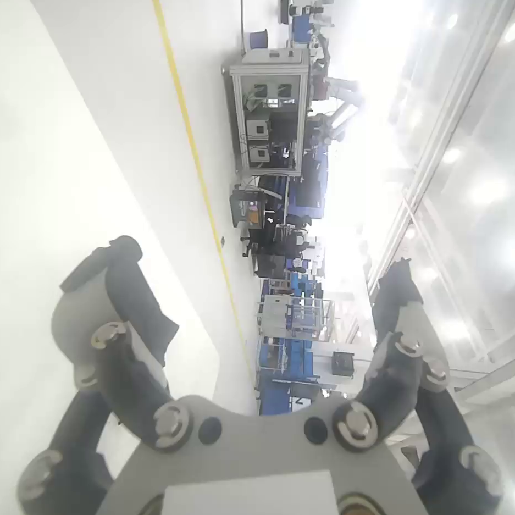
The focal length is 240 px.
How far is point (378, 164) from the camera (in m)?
5.680
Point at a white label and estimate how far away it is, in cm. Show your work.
Position in the image: (291, 510)
Opposite edges: (162, 509), (337, 509)
Size in the image = 337 − 162 = 175 px
True size ≈ 3.4 cm
Distance from the camera = focal length × true size / size in the image = 240 × 3.4 / 175 = 4.7 cm
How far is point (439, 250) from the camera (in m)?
5.463
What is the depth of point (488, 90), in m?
4.349
